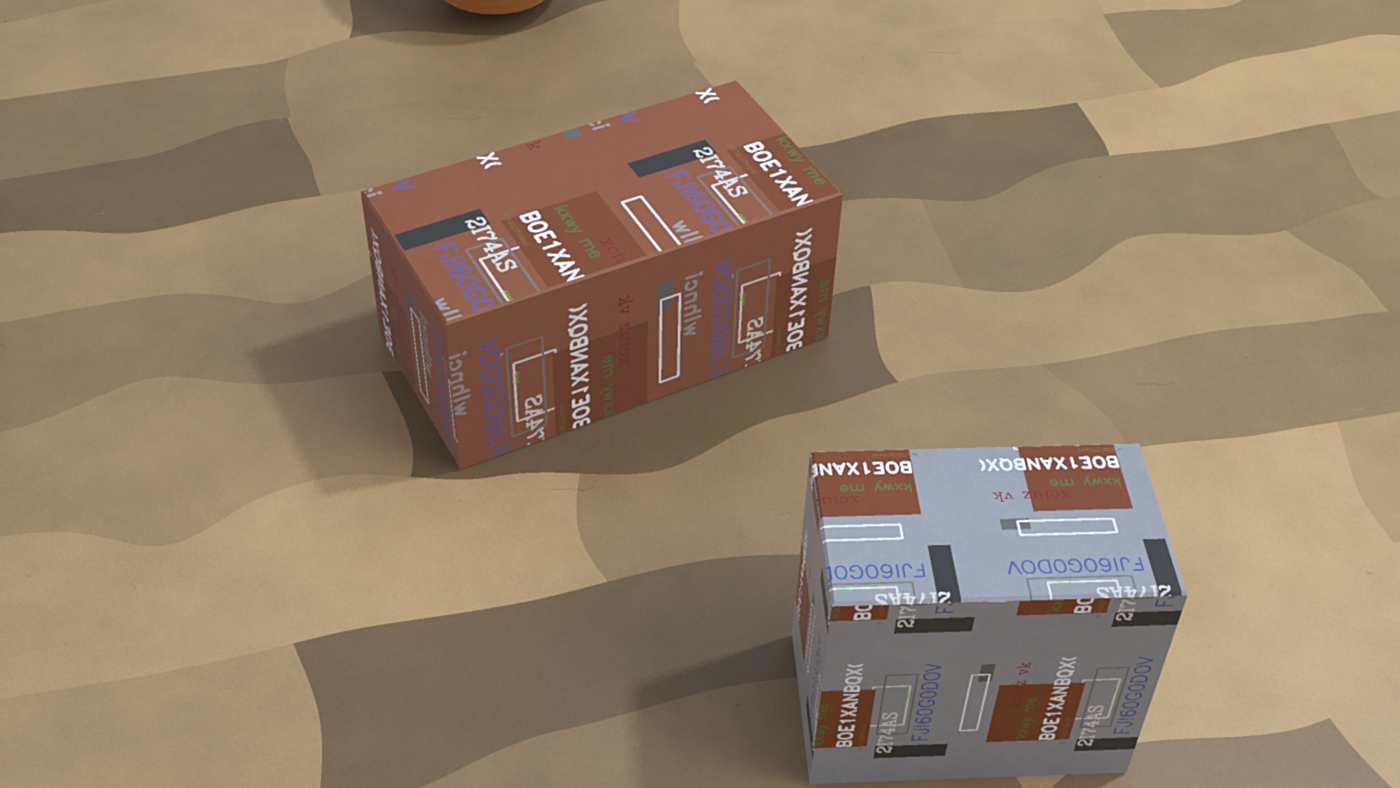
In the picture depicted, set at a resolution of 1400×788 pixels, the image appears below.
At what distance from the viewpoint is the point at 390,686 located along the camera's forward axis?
0.513 metres

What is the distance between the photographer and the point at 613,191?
22.59 inches

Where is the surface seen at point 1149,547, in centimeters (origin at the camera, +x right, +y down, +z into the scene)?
(11.4, 3.9, 45.2)

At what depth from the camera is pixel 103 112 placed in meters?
0.703

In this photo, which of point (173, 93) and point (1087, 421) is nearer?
point (1087, 421)

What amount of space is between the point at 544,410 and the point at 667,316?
0.050 metres

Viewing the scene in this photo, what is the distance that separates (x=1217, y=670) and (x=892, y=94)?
29.4cm

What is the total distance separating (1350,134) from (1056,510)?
1.087 feet

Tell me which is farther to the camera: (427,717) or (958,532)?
(427,717)

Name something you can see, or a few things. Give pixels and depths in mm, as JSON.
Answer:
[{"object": "box", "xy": [601, 267], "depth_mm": 547}]

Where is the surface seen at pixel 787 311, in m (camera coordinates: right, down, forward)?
(0.029, -0.028, 0.601)

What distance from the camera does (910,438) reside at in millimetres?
588

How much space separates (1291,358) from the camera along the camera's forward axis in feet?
2.034

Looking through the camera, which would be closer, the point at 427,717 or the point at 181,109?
the point at 427,717

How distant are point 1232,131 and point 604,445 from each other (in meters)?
0.301

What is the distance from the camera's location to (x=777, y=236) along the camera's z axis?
0.574 meters

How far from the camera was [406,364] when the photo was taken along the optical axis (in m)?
0.594

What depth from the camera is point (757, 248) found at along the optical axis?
22.58 inches
